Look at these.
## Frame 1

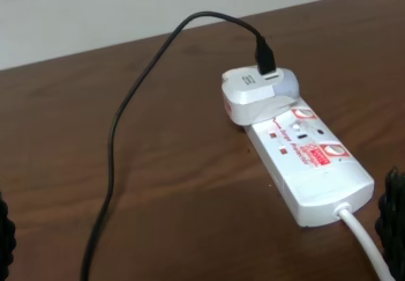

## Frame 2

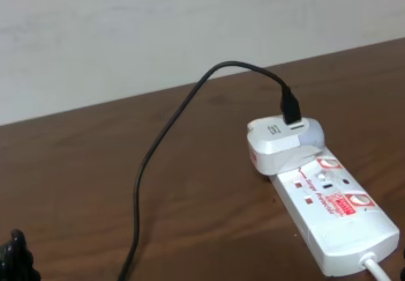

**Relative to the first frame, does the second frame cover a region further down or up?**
up

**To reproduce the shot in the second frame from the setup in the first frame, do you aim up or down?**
up

